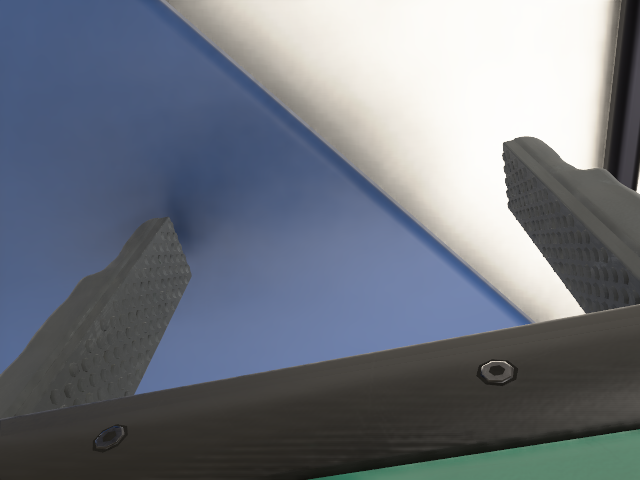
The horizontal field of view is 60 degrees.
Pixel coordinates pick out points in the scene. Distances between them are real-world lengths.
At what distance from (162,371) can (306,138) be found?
0.110 meters

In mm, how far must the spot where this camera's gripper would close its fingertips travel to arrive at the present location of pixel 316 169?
27

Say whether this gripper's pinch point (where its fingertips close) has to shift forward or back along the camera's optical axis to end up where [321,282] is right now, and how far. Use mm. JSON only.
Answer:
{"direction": "forward", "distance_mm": 33}

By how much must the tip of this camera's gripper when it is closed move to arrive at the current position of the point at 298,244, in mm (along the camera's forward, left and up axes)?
(27, 14, -11)

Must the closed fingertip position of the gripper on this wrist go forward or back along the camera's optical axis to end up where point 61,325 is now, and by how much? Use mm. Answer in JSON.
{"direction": "back", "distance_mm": 55}

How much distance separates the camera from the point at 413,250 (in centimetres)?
21.8

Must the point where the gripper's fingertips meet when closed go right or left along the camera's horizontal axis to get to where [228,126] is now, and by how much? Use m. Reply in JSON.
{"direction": "left", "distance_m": 0.038}

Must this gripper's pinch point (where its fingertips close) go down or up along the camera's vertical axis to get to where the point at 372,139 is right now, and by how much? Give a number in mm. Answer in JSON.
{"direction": "up", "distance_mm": 34}

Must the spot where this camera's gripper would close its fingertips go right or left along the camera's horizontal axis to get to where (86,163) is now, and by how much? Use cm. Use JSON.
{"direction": "left", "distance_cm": 8.9}

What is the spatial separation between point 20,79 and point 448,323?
18.3cm

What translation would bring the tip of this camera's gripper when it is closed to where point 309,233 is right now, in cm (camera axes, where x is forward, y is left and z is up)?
(2.7, 1.0, -0.7)

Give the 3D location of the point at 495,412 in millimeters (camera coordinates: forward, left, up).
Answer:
(61, -19, -19)

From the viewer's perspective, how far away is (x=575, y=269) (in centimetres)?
12.7

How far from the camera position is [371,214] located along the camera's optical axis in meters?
0.212

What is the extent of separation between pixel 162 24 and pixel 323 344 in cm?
13.4

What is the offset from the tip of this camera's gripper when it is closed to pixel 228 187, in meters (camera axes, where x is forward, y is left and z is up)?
(0.018, 0.039, 0.010)

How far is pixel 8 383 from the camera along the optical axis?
0.369 feet

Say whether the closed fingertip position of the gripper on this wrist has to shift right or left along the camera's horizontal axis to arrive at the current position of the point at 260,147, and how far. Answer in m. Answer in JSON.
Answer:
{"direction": "left", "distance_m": 0.027}

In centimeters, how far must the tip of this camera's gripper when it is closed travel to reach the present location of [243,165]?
4.2

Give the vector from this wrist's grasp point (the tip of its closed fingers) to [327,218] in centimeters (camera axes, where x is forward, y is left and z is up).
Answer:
(2.5, 0.3, -0.1)
